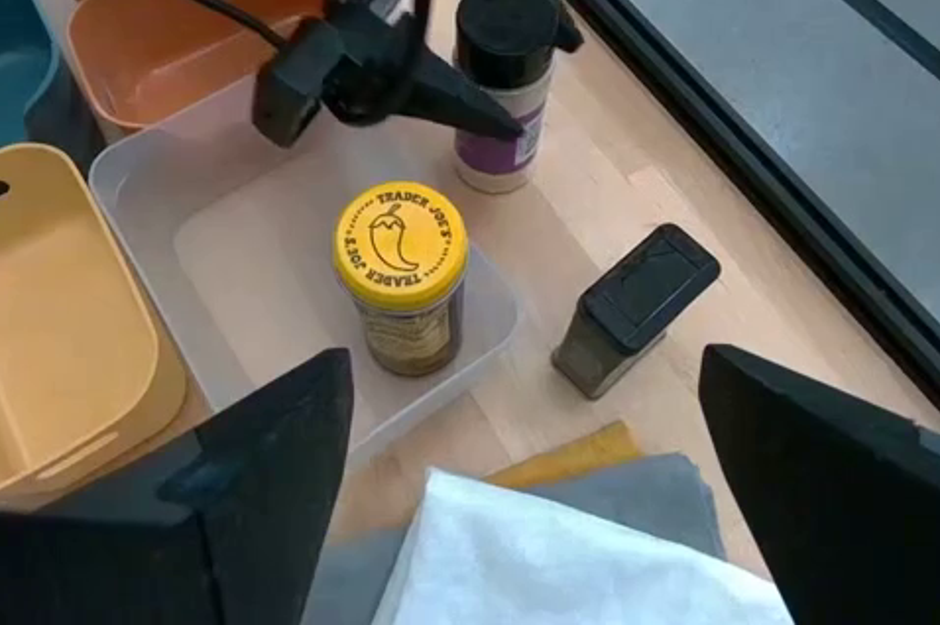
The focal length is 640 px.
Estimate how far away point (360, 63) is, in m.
0.239
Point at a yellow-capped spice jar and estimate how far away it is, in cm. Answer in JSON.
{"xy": [400, 240], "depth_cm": 23.0}
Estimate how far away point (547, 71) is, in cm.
29.1
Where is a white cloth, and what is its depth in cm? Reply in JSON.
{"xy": [510, 559], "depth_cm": 26.5}
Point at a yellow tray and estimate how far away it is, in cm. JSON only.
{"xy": [42, 360], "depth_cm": 32.3}
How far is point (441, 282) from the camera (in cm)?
22.6
